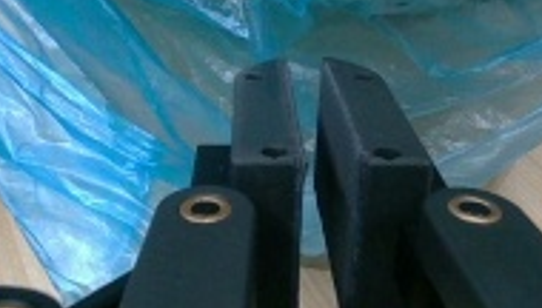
Prompt: does the surface at 377,215 sit further than 40 mm away from the lens
Response: yes

Prompt: does the surface at 469,249 sit further than 100 mm away from the lens
Response: no

Prompt: does the surface at 406,161 sit further than 40 mm away from the lens
Response: yes

Prompt: does the surface at 500,229 sit further than 200 mm away from the lens
Response: no

Prompt: does the surface at 335,201 sit further than 50 mm away from the lens
Response: yes

